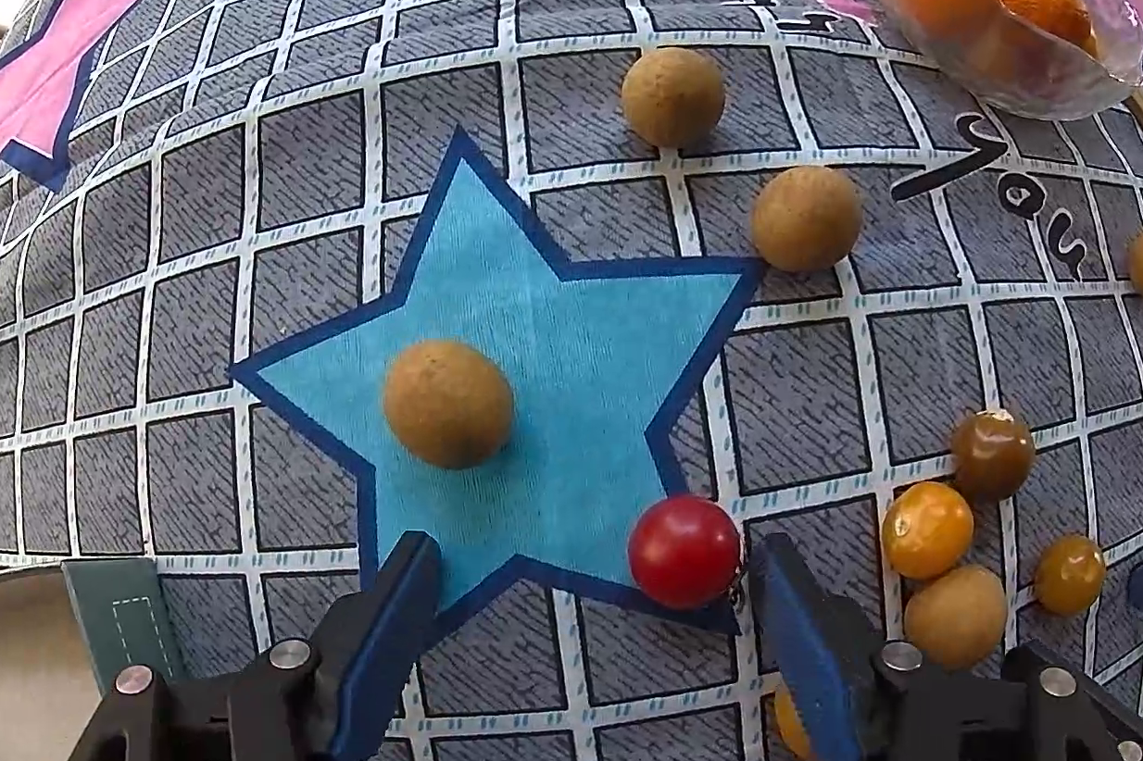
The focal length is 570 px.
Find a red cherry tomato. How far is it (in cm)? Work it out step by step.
Location: (684, 552)
Edges: (644, 592), (725, 511)
Size in the image = sqrt((725 - 644)^2 + (592 - 511)^2) = 115 px
Real size ≈ 2.3 cm
Depth = focal length * real size / size in the image = 570 * 2.3 / 115 = 11.4 cm
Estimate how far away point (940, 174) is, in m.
0.138
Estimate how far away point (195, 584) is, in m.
0.120
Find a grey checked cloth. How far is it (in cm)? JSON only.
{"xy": [217, 279], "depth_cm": 13.5}
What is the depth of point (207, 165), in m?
0.136
